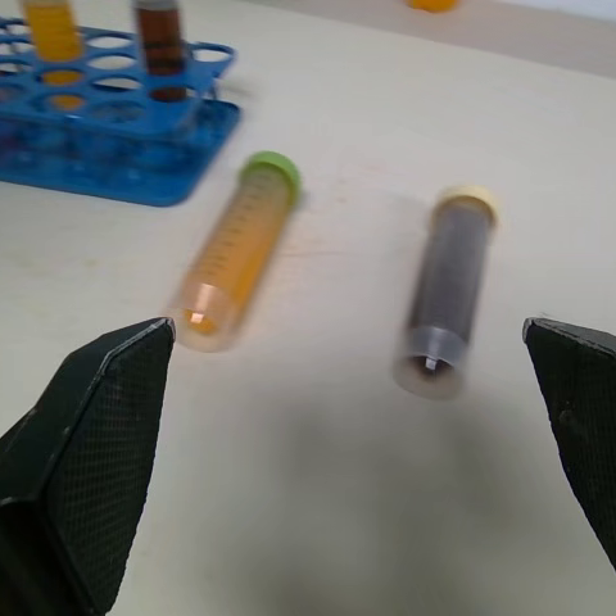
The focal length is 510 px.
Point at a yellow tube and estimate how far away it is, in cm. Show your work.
Position in the image: (217, 289)
Opposite edges: (209, 239), (265, 266)
Size in the image = √((265 − 209)² + (266 − 239)²) = 62 px
Actual size ≈ 2.8 cm
Distance from the camera = focal length × actual size ÷ size in the image = 510 × 2.8 ÷ 62 = 23.0 cm
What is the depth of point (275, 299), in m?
0.237
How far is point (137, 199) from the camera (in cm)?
28.3
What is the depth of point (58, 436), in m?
0.061
